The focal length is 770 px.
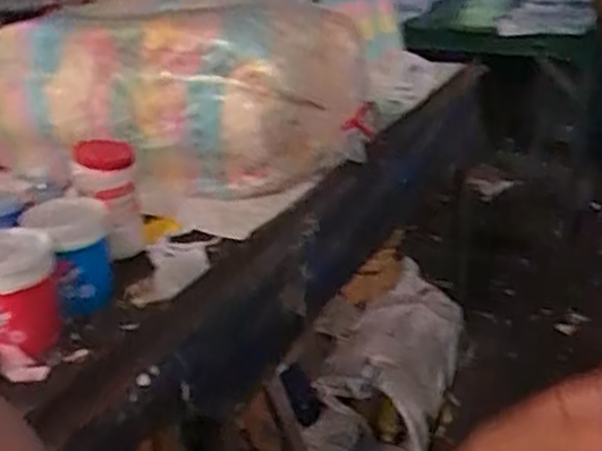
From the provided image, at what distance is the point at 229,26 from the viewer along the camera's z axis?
1.28 metres

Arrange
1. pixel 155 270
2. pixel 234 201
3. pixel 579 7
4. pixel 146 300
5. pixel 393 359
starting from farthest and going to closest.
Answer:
pixel 579 7 > pixel 393 359 > pixel 234 201 > pixel 155 270 > pixel 146 300

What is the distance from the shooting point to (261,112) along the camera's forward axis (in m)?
1.24

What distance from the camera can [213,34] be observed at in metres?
1.25

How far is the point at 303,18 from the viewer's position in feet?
4.39

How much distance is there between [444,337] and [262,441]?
803 mm

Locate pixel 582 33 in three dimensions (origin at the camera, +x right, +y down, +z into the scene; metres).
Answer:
(1.002, -0.684, 2.743)

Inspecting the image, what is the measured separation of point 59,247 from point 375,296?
4.474 ft

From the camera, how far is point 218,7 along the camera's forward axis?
53.03 inches

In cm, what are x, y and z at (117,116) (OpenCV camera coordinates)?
(-30.6, -18.2, 128.7)

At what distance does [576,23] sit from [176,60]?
74.17 inches

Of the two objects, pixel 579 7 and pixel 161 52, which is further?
pixel 579 7

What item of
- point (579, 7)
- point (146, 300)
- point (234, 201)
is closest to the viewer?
point (146, 300)

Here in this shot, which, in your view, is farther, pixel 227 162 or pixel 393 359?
pixel 393 359

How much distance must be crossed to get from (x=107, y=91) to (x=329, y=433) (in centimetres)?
114.4

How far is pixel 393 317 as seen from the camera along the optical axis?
222.3 cm

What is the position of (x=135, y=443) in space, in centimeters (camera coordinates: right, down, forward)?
(-21.3, 28.1, 99.5)

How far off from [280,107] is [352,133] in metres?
0.20

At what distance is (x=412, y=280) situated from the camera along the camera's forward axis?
247.3cm

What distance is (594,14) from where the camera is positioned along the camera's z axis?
8.305 ft

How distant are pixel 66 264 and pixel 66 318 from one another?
0.243 ft

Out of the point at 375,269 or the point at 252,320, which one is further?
the point at 375,269

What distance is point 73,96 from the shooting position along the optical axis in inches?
51.41
